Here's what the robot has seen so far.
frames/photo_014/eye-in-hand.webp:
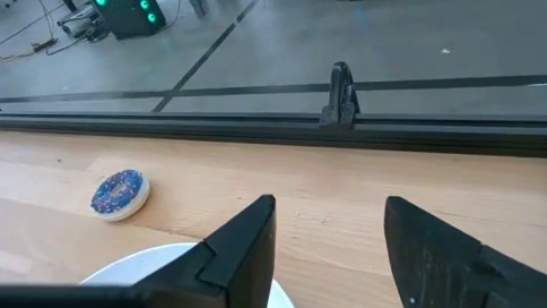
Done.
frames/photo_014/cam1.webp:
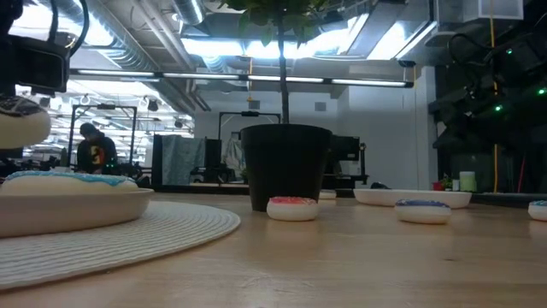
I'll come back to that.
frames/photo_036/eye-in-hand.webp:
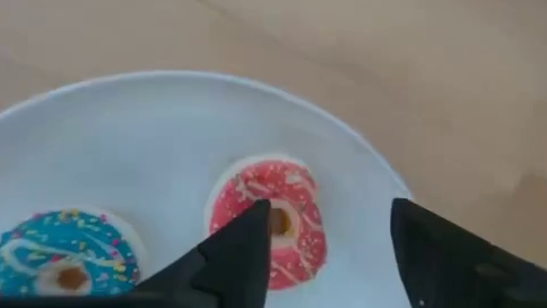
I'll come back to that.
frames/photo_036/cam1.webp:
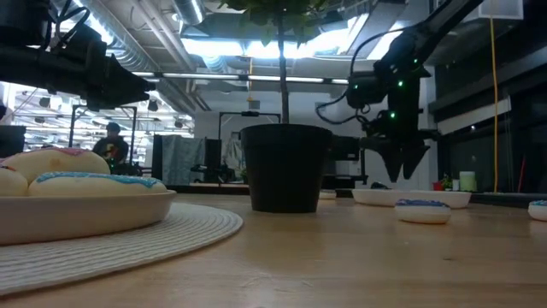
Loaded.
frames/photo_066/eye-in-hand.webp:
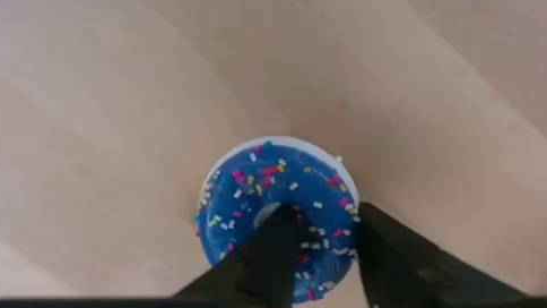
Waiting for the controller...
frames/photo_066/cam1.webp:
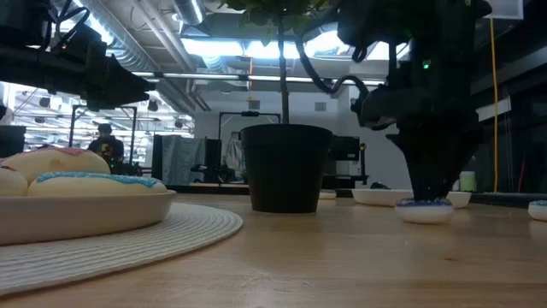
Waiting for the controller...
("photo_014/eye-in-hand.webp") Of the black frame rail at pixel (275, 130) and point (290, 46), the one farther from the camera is point (290, 46).
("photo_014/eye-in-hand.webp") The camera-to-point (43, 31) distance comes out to 4.06 meters.
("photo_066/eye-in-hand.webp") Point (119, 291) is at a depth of 0.14 meters.
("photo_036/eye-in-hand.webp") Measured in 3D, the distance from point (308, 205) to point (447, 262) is 0.06 meters.
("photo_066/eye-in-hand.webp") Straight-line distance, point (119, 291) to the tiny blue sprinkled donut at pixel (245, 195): 0.07 meters.
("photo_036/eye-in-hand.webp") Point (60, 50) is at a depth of 0.13 meters.
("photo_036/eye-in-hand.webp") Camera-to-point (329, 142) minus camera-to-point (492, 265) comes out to 0.07 meters.
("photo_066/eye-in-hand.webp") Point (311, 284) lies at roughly 0.10 meters from the camera.
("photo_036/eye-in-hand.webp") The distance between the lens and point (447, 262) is 0.07 meters.
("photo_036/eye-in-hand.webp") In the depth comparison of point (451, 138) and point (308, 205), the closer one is point (308, 205).
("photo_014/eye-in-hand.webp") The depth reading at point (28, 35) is 4.12 meters.
